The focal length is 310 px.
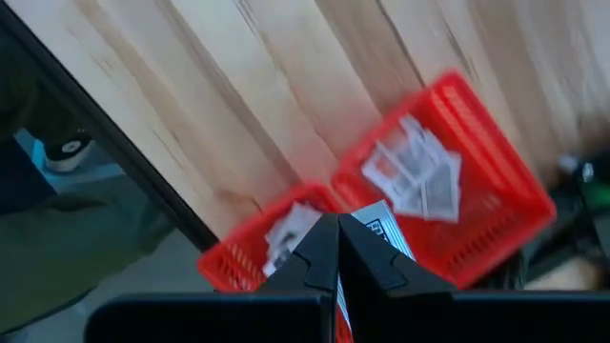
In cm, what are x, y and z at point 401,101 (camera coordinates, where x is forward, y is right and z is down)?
(27.0, 7.8, -6.1)

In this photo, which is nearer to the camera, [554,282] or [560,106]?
[560,106]

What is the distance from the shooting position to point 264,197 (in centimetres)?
28.5

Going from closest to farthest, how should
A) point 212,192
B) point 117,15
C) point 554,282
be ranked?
point 117,15
point 212,192
point 554,282

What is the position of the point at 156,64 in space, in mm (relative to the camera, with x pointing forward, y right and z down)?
(239, -121, -84)

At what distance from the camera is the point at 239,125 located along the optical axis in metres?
0.262

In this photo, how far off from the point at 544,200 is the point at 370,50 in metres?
0.184

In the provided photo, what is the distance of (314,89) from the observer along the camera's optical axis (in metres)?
0.258

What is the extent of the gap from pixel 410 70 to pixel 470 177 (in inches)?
4.47

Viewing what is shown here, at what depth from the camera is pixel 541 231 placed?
0.299 metres

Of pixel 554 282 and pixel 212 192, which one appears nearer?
pixel 212 192

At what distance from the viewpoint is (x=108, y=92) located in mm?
242

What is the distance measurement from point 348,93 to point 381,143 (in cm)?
5.2

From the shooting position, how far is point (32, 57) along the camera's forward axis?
0.228 m

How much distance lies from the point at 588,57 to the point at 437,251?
220mm

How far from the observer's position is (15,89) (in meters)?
0.236

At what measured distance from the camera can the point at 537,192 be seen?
24.1 cm
